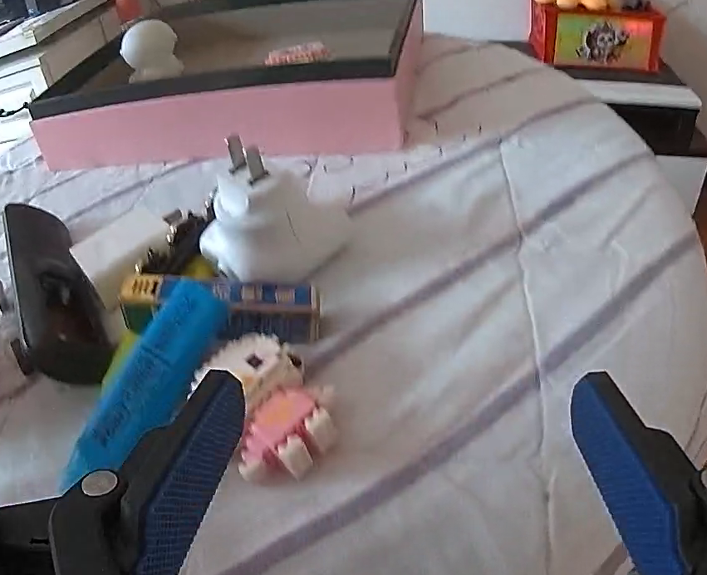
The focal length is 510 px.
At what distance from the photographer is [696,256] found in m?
0.203

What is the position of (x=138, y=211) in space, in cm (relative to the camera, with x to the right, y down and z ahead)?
(-11.4, -3.8, 25.2)

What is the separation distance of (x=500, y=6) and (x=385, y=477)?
4.521ft

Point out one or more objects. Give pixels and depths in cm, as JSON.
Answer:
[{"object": "white plug adapter", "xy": [265, 218], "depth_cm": 19.8}, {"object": "low cabinet", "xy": [640, 94], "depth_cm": 96.5}, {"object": "pink brick doll", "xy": [282, 409], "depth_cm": 15.7}]

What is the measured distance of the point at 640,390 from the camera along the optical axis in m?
0.157

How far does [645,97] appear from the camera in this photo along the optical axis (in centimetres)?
95.7

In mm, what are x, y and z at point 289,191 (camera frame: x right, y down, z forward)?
(-26, -38, 202)

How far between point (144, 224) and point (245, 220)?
76 millimetres

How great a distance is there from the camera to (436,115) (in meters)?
0.317

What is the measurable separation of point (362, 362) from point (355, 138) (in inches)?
6.09

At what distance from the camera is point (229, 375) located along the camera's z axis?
0.364 ft

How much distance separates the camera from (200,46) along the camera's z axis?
489mm

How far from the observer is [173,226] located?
234 mm

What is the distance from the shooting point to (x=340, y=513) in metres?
0.144

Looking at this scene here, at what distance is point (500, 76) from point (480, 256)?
0.205 meters

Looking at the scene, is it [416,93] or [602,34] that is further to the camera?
[602,34]

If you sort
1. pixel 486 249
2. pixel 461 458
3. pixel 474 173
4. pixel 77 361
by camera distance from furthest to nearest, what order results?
pixel 474 173
pixel 486 249
pixel 77 361
pixel 461 458

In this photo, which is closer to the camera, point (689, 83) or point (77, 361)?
point (77, 361)
